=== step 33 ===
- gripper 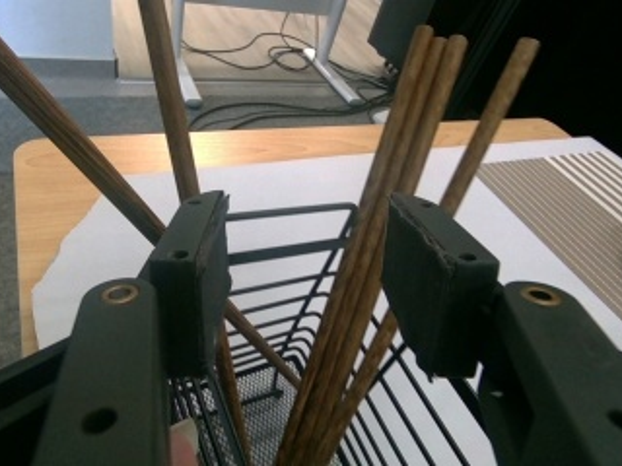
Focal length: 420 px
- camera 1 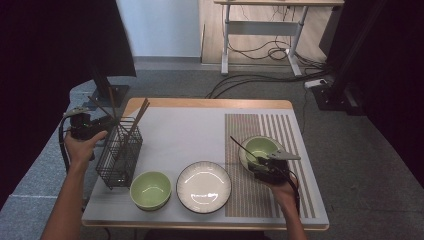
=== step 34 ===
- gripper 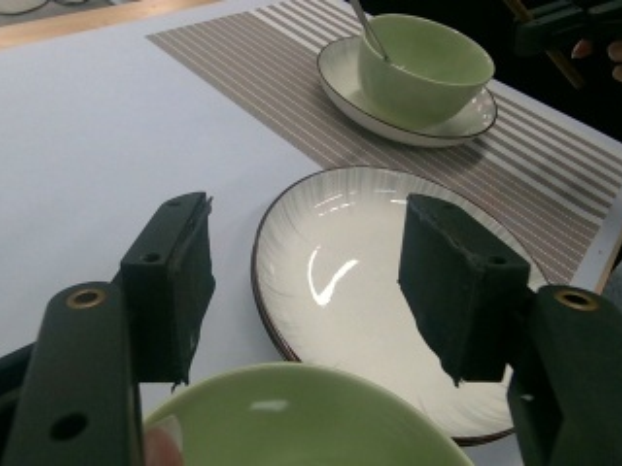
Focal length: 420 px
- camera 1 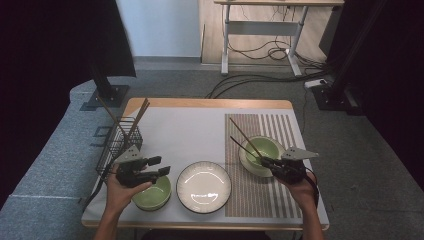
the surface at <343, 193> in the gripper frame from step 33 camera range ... 414mm.
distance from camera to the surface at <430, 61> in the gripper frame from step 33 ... 177mm.
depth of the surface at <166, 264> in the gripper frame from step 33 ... 75mm.
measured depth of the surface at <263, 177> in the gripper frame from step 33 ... 397mm.
